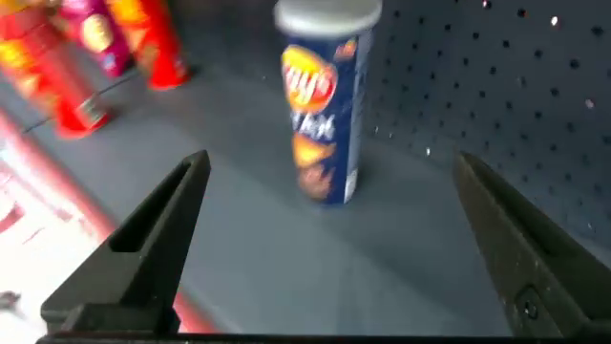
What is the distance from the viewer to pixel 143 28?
41.8 cm

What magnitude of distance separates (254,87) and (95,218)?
0.292 metres

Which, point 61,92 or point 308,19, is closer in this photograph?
point 308,19

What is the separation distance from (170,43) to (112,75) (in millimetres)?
161

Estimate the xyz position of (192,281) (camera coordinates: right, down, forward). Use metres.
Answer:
(-0.105, 0.099, 0.290)

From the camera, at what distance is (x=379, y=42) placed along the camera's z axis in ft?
1.125

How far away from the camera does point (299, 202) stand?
13.86 inches

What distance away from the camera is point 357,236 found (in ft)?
1.060

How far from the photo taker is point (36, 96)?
373 mm

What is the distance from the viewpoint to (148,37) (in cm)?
42.9

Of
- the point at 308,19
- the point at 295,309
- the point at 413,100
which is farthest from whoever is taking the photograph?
the point at 413,100

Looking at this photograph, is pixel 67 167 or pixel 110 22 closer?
pixel 67 167

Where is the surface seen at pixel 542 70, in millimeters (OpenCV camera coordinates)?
(198, -87, 260)

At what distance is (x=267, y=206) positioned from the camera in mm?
349

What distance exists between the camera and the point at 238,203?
1.156 feet

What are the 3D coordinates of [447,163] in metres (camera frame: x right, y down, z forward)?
(0.171, -0.012, 0.376)

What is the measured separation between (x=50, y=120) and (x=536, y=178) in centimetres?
63.8

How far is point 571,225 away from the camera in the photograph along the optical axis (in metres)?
0.319

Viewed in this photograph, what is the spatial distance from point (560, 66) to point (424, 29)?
4.63 inches

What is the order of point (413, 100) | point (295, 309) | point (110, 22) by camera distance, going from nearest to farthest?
point (295, 309), point (413, 100), point (110, 22)

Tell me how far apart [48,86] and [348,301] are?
0.413m

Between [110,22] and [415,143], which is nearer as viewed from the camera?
[415,143]

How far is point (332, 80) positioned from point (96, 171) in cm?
33.8
